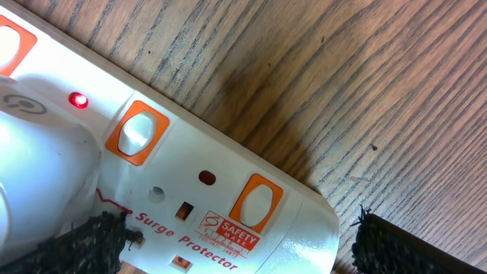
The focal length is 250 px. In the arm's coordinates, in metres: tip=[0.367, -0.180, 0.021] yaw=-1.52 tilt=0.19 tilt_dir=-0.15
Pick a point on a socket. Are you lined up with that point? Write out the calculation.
Socket: pixel (229, 191)
Where the gripper would land: (240, 216)
Offset right in the picture ≈ -0.004 m
Offset up in the picture ≈ 0.010 m
Picture right, in the arm's axes = (cos(yaw), sin(yaw)) = (cos(-1.52), sin(-1.52)) = (0.051, -0.999)
Picture up, in the arm's axes = (-sin(yaw), cos(yaw)) = (0.999, 0.051)
Move = offset right · picture right + offset up · picture up = -0.004 · (0.051, -0.999) + 0.010 · (0.999, 0.051) = (0.010, 0.005) m
Target = tip + move = (0.367, -0.180) + (0.010, 0.005) = (0.377, -0.175) m
Distance to move = √(0.010² + 0.005²) = 0.011 m
Lined up (within 0.02 m)? 0.011 < 0.02, so yes
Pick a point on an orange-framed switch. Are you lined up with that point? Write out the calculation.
Orange-framed switch: pixel (138, 132)
Where the gripper would land: (240, 216)
Offset right in the picture ≈ -0.040 m
Offset up in the picture ≈ 0.035 m
Picture right, in the arm's axes = (cos(yaw), sin(yaw)) = (cos(-1.52), sin(-1.52)) = (0.051, -0.999)
Picture up, in the arm's axes = (-sin(yaw), cos(yaw)) = (0.999, 0.051)
Move = offset right · picture right + offset up · picture up = -0.040 · (0.051, -0.999) + 0.035 · (0.999, 0.051) = (0.033, 0.042) m
Target = tip + move = (0.367, -0.180) + (0.033, 0.042) = (0.400, -0.138) m
Distance to move = √(0.033² + 0.042²) = 0.053 m
Lined up (within 0.02 m)? 0.053 ≥ 0.02, so no
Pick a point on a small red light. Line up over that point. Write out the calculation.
Small red light: pixel (77, 100)
Where the gripper would land: (240, 216)
Offset right in the picture ≈ -0.061 m
Offset up in the picture ≈ 0.047 m
Picture right, in the arm's axes = (cos(yaw), sin(yaw)) = (cos(-1.52), sin(-1.52)) = (0.051, -0.999)
Picture up, in the arm's axes = (-sin(yaw), cos(yaw)) = (0.999, 0.051)
Move = offset right · picture right + offset up · picture up = -0.061 · (0.051, -0.999) + 0.047 · (0.999, 0.051) = (0.044, 0.063) m
Target = tip + move = (0.367, -0.180) + (0.044, 0.063) = (0.411, -0.117) m
Distance to move = √(0.044² + 0.063²) = 0.077 m
Lined up before moving (within 0.02 m)? 0.077 ≥ 0.02, so no
